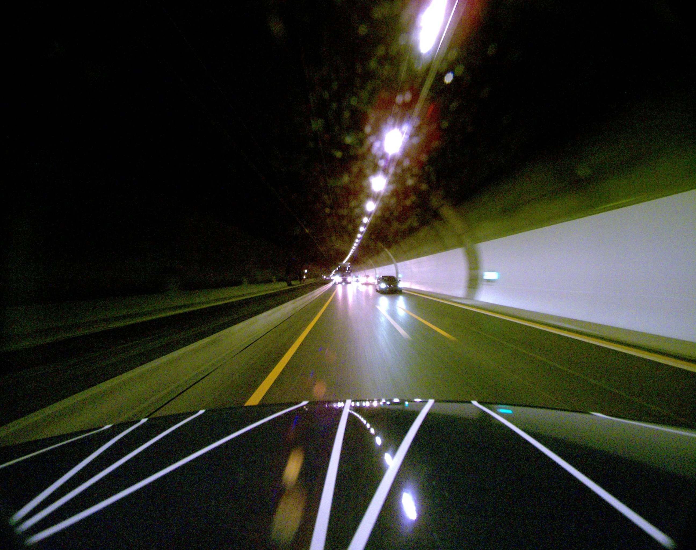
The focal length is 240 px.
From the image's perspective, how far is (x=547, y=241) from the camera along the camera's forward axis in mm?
8356

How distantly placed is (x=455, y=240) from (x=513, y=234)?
4990 mm

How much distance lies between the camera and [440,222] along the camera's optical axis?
1495 cm

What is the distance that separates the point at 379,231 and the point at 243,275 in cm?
1506

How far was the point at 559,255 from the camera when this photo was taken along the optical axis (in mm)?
8011

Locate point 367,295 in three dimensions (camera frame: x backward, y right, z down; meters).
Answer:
(-19.83, 1.43, 1.41)

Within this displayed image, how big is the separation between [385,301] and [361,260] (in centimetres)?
5218

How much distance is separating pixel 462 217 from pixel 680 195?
780 centimetres

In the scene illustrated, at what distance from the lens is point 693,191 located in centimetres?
471

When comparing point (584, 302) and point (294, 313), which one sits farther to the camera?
point (294, 313)

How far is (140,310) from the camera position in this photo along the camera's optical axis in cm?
1120

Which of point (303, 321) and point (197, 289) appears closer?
point (303, 321)

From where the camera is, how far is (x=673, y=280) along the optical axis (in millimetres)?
5245

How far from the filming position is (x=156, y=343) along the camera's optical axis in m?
6.55

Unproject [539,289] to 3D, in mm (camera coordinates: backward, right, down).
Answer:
(-8952, 6951, 431)

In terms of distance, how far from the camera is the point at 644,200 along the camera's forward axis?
17.8ft

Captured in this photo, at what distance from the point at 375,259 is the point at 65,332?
138 ft

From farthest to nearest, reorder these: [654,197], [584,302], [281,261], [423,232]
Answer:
1. [281,261]
2. [423,232]
3. [584,302]
4. [654,197]

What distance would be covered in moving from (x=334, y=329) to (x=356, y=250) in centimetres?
4866

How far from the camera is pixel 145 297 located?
11717 millimetres

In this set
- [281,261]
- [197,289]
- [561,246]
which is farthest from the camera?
[281,261]

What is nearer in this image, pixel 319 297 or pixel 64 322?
pixel 64 322

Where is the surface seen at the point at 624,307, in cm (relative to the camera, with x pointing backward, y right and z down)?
(-610, 688, 75)
